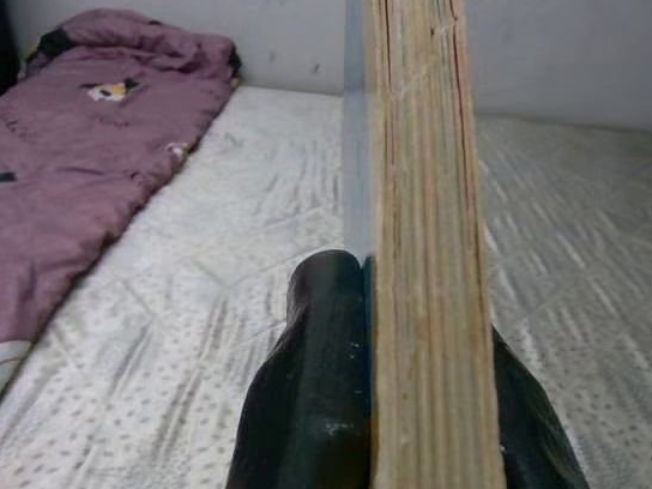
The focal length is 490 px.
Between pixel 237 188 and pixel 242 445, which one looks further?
pixel 237 188

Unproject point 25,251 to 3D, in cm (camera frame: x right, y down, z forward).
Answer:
(-37.7, 0.9, 63.1)

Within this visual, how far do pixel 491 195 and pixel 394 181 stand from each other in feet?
3.04

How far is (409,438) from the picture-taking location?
63mm

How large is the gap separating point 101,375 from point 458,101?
1.770 feet

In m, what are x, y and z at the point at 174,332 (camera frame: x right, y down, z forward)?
(-0.177, 0.104, 0.579)

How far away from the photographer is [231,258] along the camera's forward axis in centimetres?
70.5

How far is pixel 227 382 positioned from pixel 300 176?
1.614 ft

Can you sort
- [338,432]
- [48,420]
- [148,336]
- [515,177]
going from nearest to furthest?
[338,432], [48,420], [148,336], [515,177]

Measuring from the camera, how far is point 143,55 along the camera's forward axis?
1.24 m

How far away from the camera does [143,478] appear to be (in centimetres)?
43.3

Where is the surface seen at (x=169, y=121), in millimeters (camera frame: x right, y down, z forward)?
(-317, -248, 1012)

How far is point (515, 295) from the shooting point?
0.69 meters

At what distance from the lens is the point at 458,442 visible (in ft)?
0.21

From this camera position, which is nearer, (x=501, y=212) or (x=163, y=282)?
(x=163, y=282)

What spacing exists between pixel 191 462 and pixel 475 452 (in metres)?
0.45

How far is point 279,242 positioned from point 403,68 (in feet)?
2.21

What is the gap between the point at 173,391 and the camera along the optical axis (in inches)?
20.10

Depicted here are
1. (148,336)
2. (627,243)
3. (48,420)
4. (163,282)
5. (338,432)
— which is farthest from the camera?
(627,243)

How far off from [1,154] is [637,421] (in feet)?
3.32

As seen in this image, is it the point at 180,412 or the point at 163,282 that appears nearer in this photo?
the point at 180,412

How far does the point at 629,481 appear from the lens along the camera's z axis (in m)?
0.46

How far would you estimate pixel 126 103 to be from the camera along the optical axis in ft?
3.49
